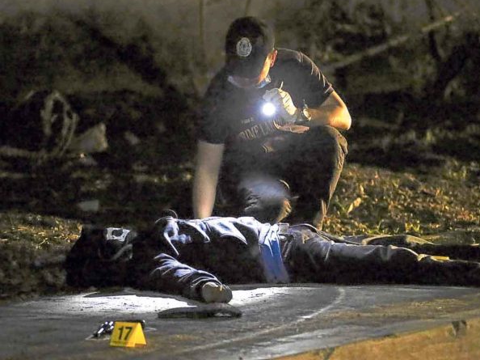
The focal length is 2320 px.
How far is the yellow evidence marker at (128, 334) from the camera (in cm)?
729.7
